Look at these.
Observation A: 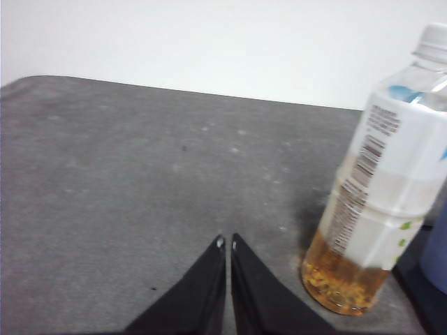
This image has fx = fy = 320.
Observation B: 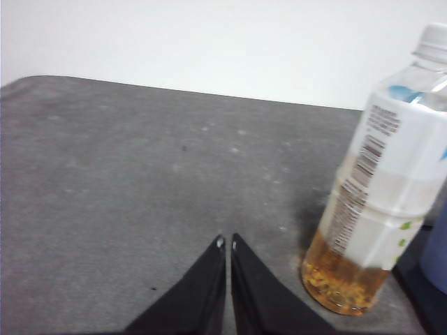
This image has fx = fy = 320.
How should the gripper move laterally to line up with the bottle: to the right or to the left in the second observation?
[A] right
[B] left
A

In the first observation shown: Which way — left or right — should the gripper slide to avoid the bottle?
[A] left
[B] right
A

